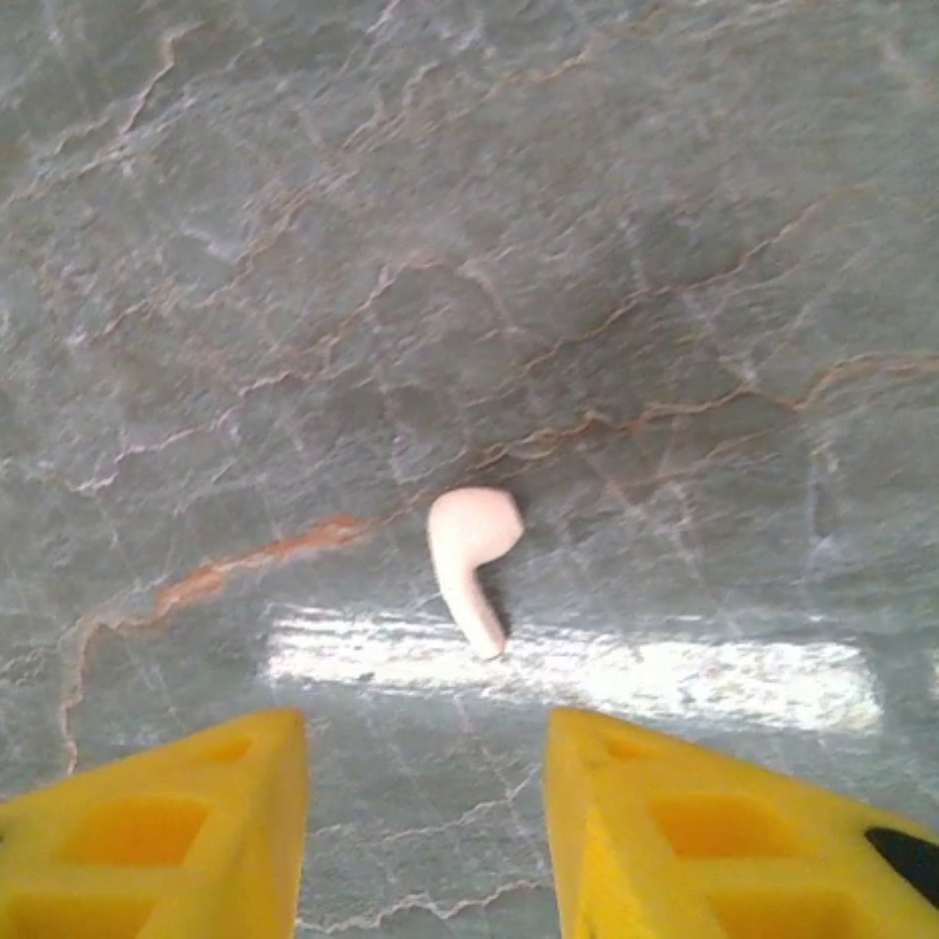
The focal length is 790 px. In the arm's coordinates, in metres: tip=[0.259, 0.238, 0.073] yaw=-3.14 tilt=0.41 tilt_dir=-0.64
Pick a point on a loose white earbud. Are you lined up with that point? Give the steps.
Loose white earbud: at (475, 556)
Where the gripper would land: (528, 577)
Offset right in the picture ~ -0.009 m
Offset up in the picture ~ 0.005 m
Picture right, in the arm's axes = (cos(yaw), sin(yaw)) = (cos(-3.14), sin(-3.14)) = (-1.000, -0.002)
Picture up, in the arm's axes = (-sin(yaw), cos(yaw)) = (0.002, -1.000)
Move = offset right * picture right + offset up * picture up = -0.009 * (-1.000, -0.002) + 0.005 * (0.002, -1.000) = (0.009, -0.005) m
New position = tip + move = (0.259, 0.238) + (0.009, -0.005) = (0.268, 0.233) m
Distance to move = sqrt(0.009**2 + (-0.005)**2) = 0.010 m
Lined up (within 0.02 m)? 0.010 < 0.02, so yes
